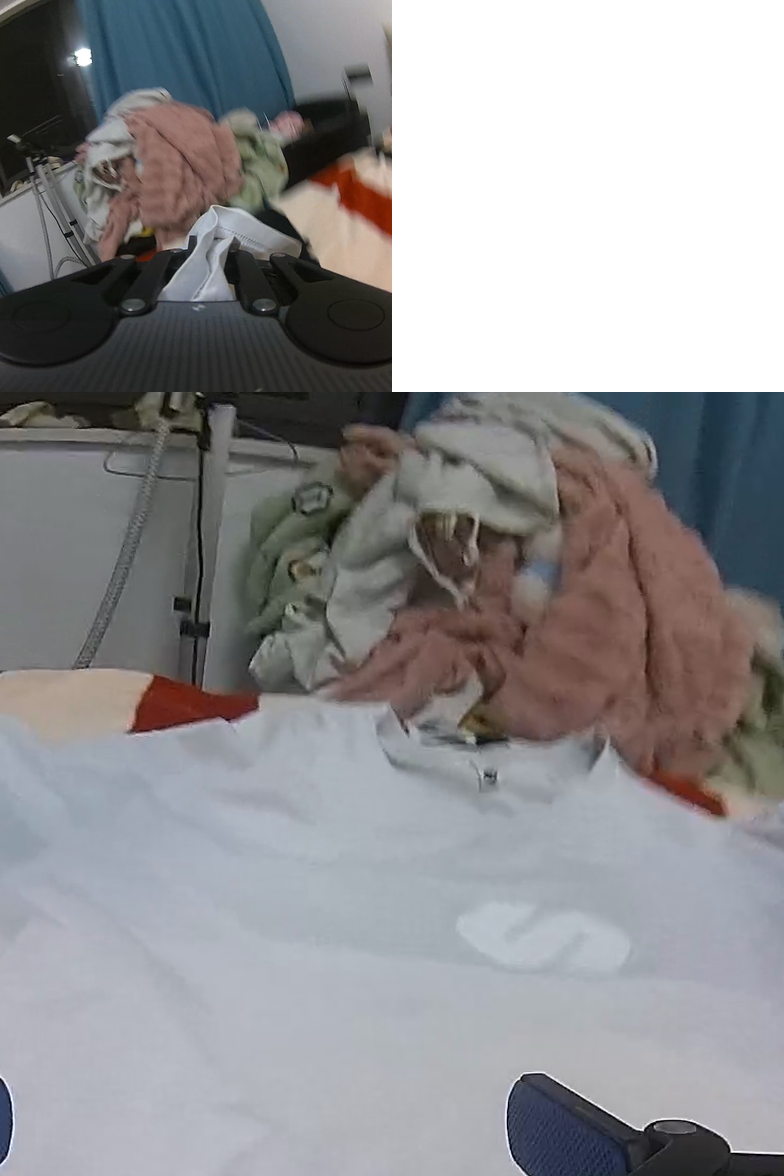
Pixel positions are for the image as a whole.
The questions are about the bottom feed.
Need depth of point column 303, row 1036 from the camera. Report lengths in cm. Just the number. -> 31.1
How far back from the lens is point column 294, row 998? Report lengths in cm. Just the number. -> 33.1
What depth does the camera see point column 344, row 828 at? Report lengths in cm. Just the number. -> 47.5
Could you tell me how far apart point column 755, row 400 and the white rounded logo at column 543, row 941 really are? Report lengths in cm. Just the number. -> 174.5
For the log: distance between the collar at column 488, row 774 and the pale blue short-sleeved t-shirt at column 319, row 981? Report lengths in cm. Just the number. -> 26.7
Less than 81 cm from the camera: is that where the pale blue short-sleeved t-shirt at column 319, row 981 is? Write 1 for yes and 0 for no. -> 1
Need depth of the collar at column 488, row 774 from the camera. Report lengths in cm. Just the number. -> 57.3
